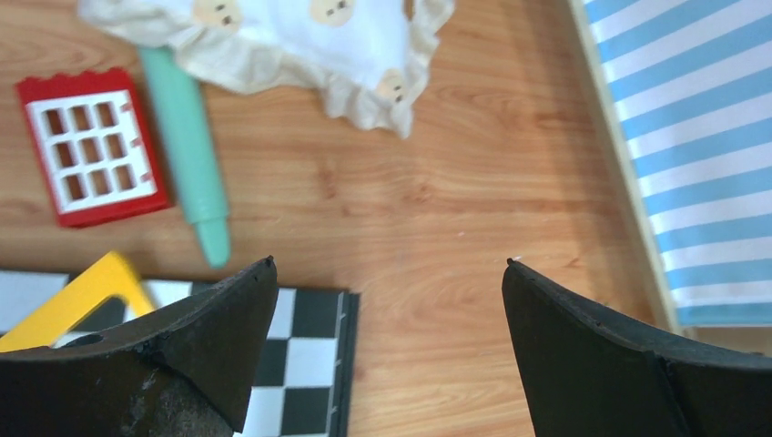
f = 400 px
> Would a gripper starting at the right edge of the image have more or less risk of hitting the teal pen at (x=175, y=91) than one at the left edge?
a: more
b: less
b
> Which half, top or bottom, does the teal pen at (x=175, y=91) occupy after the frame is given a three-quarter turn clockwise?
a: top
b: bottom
b
